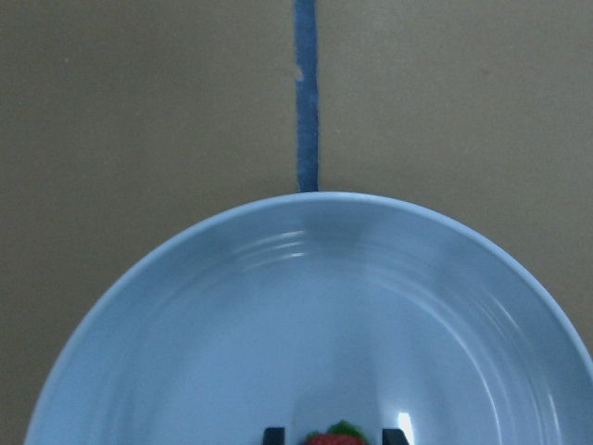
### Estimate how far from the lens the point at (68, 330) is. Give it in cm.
16.2 cm

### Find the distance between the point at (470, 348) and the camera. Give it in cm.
17.0 cm

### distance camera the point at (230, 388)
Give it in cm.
16.2 cm

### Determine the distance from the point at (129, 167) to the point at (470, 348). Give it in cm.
15.4 cm

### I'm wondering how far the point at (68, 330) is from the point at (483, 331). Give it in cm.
16.0 cm

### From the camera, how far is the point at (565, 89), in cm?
19.0 cm

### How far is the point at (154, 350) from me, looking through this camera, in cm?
15.4 cm

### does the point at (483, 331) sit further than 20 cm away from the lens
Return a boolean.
false

